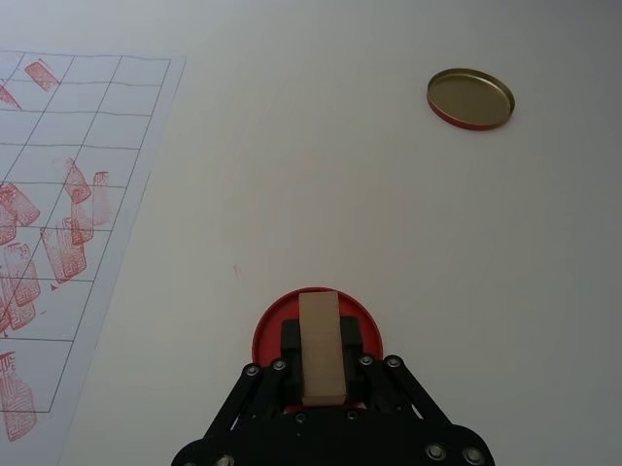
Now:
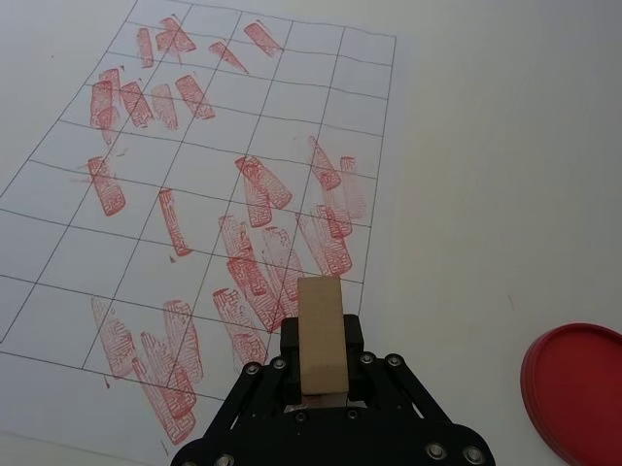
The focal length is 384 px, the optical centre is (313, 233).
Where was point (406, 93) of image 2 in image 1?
[168, 109]
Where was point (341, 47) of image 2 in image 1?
[115, 75]
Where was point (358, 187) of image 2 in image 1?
[108, 198]
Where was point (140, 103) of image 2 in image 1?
out of view
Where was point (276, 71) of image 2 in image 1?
[48, 102]
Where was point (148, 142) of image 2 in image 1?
out of view
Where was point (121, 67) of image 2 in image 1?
out of view
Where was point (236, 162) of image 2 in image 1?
out of view
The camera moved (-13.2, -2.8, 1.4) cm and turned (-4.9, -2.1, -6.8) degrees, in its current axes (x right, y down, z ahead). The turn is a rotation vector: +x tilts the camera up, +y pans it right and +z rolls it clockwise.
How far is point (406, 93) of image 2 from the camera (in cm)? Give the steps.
Match in image 1: (168, 109)
Lens distortion: small
Corrected for the turn = (168, 109) rotated by (4.9, 2.1, 6.8) degrees = (197, 57)
Shift in x = 197 - 406 = -209 px
Pixels from centre = 197 - 313 = -116 px
Depth = (focal length * move right - pixels from centre * move ahead) / shift = (384 * (-13.2) - (-116) * 1.4) / (-209) = (-5068.8 - (-162.4)) / (-209) = -4906.4 / (-209) = 23.5 cm
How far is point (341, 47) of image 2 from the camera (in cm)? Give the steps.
Match in image 1: (115, 75)
Lens distortion: small
Corrected for the turn = (115, 75) rotated by (4.9, 2.1, 6.8) degrees = (147, 16)
Shift in x = 147 - 341 = -194 px
Pixels from centre = 147 - 313 = -166 px
Depth = (focal length * move right - pixels from centre * move ahead) / shift = (384 * (-13.2) - (-166) * 1.4) / (-194) = (-5068.8 - (-232.4)) / (-194) = -4836.4 / (-194) = 24.9 cm
